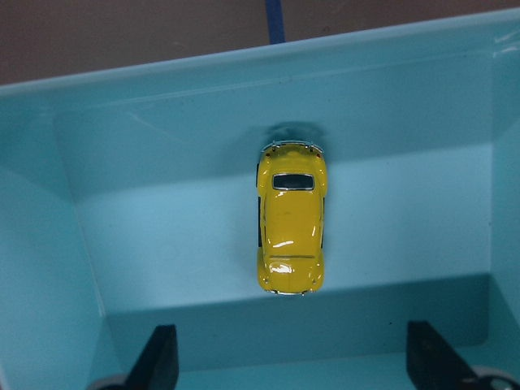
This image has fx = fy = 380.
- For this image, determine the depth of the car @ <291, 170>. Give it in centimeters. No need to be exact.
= 23
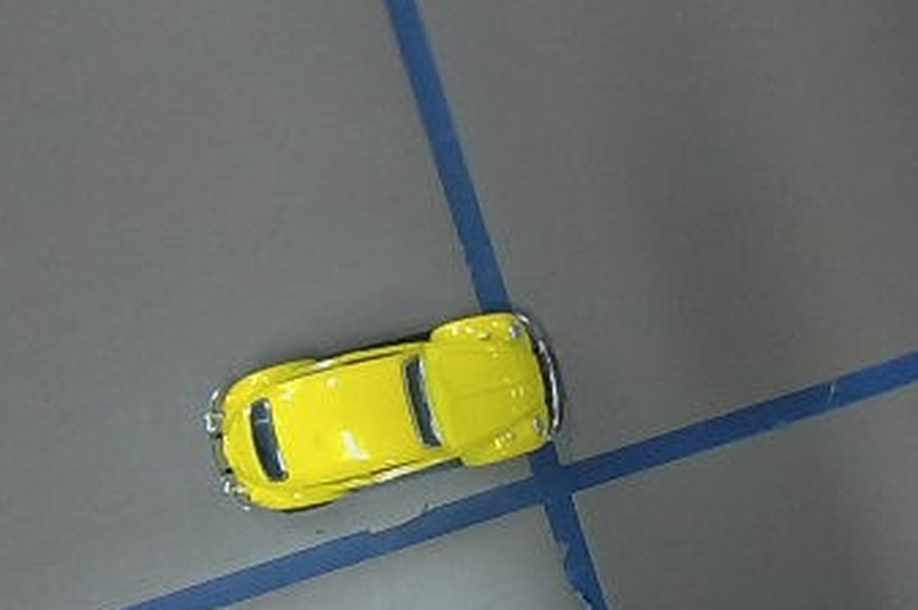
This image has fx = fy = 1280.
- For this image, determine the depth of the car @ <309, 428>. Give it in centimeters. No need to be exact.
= 40
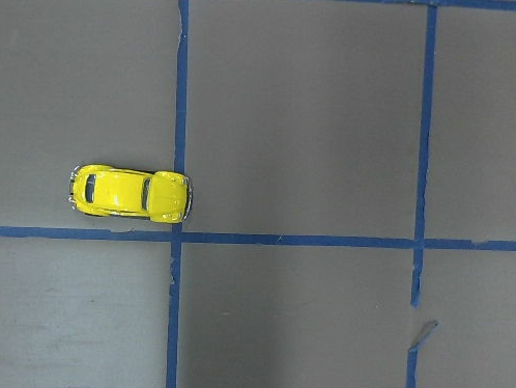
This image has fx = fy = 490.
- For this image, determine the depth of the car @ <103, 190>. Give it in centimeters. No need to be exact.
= 43
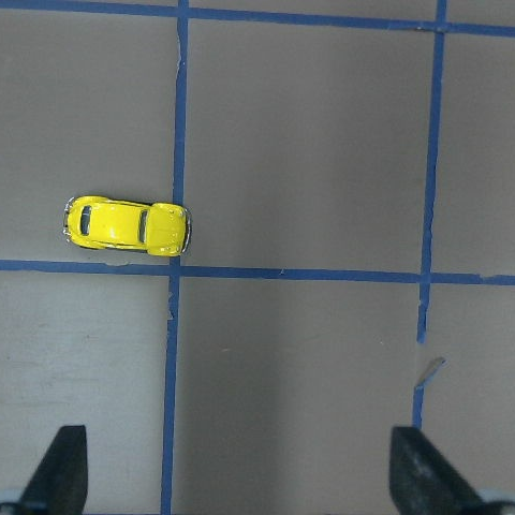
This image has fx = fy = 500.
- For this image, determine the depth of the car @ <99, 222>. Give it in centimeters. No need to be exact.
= 44
